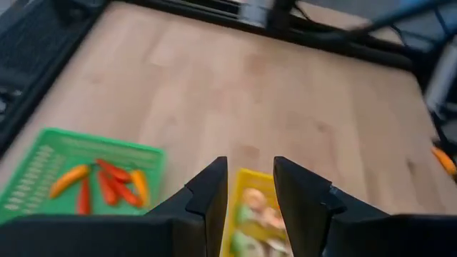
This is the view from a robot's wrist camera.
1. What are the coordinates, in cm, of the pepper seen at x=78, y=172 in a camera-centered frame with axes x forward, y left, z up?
(29.2, 19.3, -5.3)
